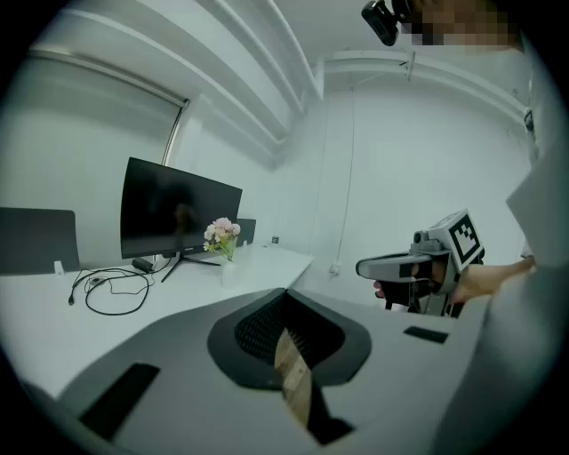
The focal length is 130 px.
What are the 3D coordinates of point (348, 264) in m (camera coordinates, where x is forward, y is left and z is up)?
(1.168, -0.589, -0.362)

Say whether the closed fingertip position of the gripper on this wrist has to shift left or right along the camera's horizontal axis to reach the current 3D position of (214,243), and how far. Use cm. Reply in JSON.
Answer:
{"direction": "left", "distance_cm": 30.2}

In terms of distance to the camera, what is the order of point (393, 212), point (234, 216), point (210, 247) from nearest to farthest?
1. point (210, 247)
2. point (234, 216)
3. point (393, 212)

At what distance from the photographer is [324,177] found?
1.268m

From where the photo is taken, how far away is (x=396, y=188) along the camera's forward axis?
98.1cm

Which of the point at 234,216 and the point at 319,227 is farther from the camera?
the point at 319,227

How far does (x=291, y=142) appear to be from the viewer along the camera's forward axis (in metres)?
1.401

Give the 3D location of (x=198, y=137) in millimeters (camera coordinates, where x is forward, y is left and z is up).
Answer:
(632, 516, 530)

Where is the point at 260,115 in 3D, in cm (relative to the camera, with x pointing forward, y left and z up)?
(102.3, 22.5, 102.8)

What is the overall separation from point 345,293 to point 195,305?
1266mm

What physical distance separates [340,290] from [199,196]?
1372 mm

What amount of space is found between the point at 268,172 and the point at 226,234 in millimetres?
1052

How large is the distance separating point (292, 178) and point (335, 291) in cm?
126.1

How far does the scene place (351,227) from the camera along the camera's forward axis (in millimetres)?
1160

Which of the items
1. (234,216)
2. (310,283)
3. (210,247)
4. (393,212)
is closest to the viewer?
(210,247)

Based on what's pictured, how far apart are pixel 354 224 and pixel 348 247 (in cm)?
22.2

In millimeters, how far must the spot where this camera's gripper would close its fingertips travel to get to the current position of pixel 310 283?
1353

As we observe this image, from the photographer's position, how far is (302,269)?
2.917ft

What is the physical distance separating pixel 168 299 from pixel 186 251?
1.259 feet

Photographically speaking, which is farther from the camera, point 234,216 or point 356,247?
point 356,247

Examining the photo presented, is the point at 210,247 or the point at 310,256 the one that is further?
the point at 310,256

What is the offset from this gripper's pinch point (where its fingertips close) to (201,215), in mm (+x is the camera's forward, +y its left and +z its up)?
(475, 413, 104)

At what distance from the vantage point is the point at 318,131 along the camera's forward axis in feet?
4.205

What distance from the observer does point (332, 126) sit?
1.219 m

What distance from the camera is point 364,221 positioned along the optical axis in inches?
43.80

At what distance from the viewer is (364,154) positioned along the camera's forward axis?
1101mm

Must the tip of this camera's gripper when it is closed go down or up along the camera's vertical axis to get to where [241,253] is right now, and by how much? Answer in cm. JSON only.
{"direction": "down", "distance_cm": 15.4}
